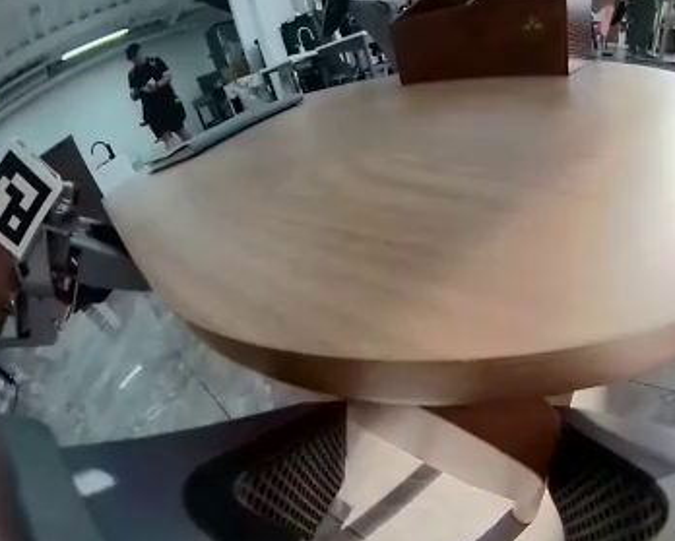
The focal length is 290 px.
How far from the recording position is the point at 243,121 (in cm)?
37.0

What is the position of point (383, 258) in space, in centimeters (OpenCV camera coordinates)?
(0.8, -0.2, 5.5)

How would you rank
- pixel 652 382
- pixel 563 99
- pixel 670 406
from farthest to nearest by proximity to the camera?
1. pixel 652 382
2. pixel 670 406
3. pixel 563 99

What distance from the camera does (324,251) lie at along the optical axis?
65 millimetres

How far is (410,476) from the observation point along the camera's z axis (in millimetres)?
381

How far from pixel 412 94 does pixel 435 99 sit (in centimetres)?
6.0

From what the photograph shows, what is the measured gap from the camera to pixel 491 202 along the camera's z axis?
5.5 cm

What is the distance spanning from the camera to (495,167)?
6.7cm

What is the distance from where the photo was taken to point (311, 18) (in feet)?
9.925

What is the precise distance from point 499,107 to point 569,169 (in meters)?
0.086

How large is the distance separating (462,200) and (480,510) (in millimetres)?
446

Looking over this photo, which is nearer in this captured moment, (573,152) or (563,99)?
(573,152)

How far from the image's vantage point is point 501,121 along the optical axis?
9.7cm

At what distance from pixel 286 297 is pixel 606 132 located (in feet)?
0.356

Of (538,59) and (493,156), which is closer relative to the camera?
(493,156)

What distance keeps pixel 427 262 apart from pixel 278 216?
5.4 cm

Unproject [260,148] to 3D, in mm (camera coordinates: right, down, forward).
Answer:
(-55, -82, 200)

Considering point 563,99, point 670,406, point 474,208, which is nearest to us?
point 474,208

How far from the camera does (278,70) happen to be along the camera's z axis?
3.486 meters

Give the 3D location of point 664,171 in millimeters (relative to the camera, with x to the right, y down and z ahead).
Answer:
(77, -26, 39)

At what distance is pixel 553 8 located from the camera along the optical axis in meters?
0.137

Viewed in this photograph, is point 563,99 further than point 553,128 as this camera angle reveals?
Yes

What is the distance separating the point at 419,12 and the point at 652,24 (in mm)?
3304
